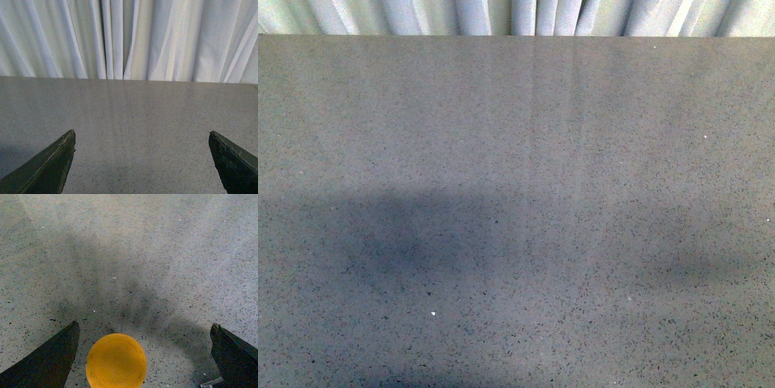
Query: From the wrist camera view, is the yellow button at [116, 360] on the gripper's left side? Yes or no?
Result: yes
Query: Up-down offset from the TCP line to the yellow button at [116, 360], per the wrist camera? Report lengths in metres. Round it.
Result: down 0.01 m
